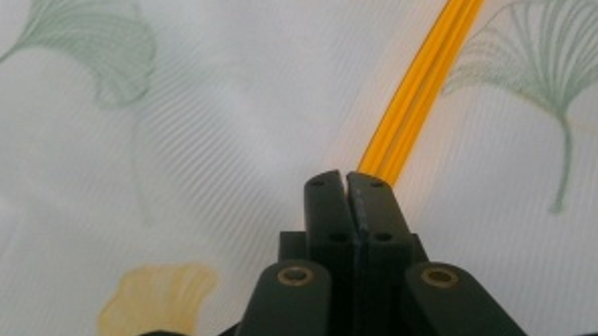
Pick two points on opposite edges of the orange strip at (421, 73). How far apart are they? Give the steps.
Actual size ~ 1.0 cm
Edges: (408, 67), (441, 83)
Size in pixels = sqrt((441 - 408)**2 + (83 - 67)**2) = 37 px
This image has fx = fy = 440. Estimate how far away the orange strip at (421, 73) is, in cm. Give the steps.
Distance from the camera = focal length * actual size / size in pixels = 440 * 1.0 / 37 = 11.9 cm
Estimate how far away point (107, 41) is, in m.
0.125
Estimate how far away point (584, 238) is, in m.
0.115
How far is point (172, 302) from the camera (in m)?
0.107
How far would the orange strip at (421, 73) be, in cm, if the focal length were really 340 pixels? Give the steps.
Distance from the camera = focal length * actual size / size in pixels = 340 * 1.0 / 37 = 9.2 cm
